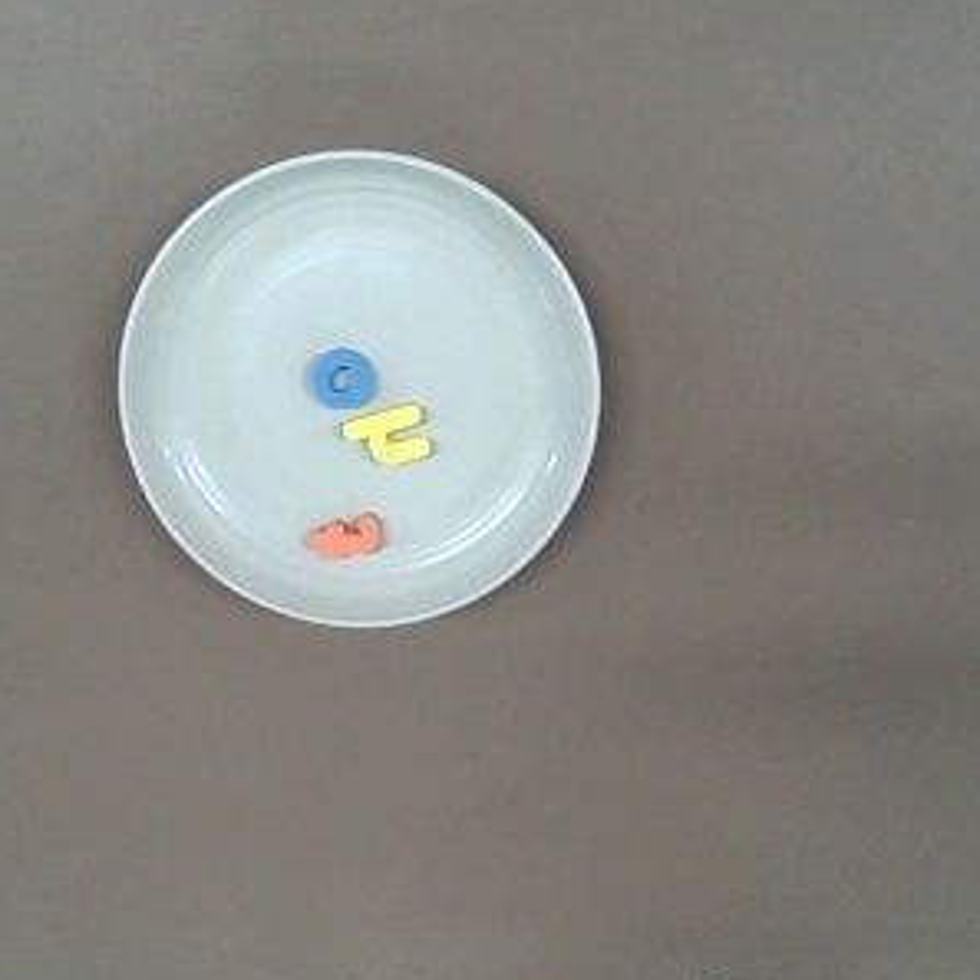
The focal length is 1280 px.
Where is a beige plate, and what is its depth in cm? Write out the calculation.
Position in the image: (222, 493)
Endpoints: (117, 391), (602, 391)
Apparent size = 602 - 117 = 485 px
True size: about 20.2 cm
Depth = focal length * true size / apparent size = 1280 * 20.2 / 485 = 53.3 cm
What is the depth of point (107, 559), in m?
0.579
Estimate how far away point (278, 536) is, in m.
0.567
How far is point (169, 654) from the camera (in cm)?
59.1
